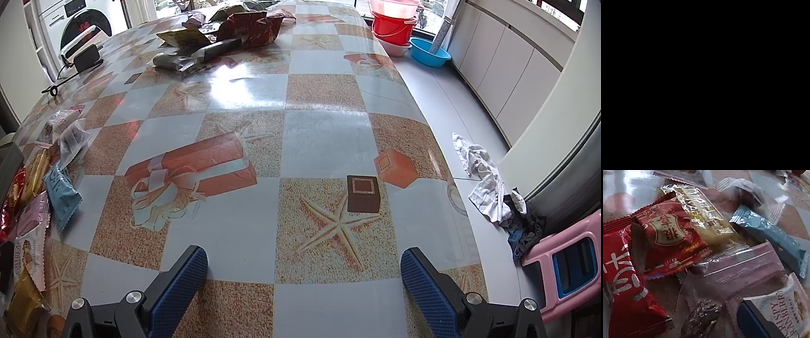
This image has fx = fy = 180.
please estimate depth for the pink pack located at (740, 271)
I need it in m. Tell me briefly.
The camera is 0.135 metres from the pink pack located at (740, 271).
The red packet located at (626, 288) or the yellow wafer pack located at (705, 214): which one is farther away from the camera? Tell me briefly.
The yellow wafer pack is farther.
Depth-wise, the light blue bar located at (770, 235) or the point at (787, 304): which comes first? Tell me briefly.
The point at (787, 304) is nearer the lens.
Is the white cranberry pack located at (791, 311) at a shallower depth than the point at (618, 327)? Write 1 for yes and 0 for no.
0
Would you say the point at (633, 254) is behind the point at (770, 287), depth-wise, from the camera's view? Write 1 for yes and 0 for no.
0
